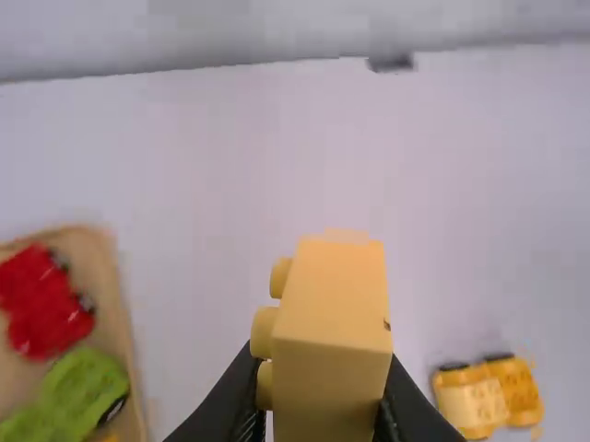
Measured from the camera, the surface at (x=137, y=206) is 37 cm away.
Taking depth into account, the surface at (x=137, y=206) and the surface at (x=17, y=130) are 16 cm apart.
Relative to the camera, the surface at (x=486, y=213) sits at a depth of 42 cm.
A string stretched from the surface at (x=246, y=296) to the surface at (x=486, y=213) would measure 29 cm.
